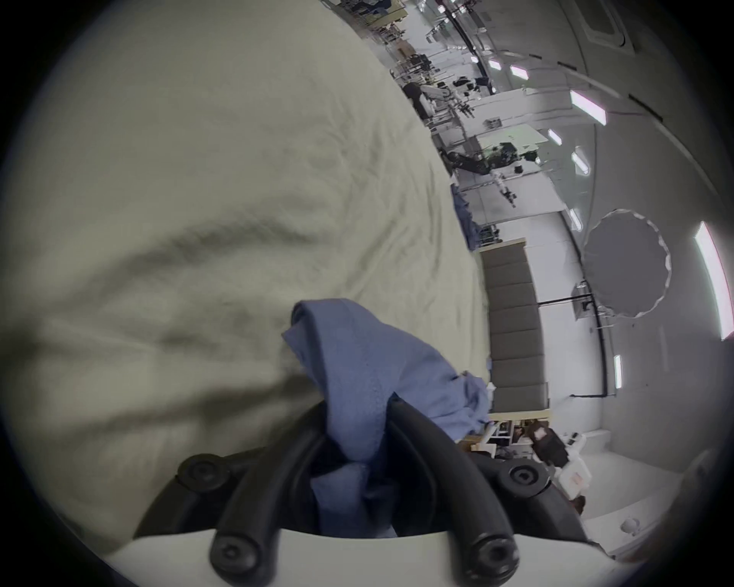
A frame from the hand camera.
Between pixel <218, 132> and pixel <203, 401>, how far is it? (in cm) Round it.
15 centimetres
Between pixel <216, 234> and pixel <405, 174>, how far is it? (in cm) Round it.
35 centimetres
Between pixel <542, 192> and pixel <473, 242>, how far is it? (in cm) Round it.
285 centimetres
